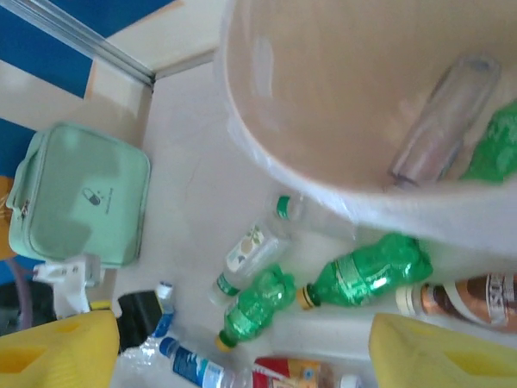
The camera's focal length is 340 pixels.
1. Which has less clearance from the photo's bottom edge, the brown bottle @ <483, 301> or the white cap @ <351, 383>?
The white cap
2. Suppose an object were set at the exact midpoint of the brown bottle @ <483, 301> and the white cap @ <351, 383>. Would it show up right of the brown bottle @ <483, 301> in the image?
No
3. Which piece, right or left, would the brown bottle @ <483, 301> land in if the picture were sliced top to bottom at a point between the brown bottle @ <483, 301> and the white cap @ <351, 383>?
Right
